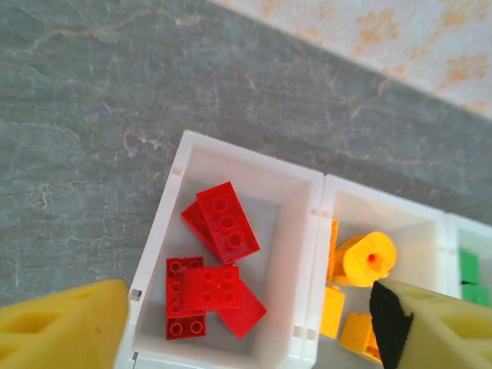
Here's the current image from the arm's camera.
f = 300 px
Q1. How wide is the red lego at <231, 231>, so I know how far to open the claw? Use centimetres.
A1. About 3.2 cm.

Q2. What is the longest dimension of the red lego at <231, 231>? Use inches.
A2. That's around 2.5 in.

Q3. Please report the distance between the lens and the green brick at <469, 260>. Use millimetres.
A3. 311 mm, roughly.

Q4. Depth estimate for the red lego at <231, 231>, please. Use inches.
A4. Somewhere near 9.8 in.

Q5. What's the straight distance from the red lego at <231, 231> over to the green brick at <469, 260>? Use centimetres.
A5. I'd say 25.6 cm.

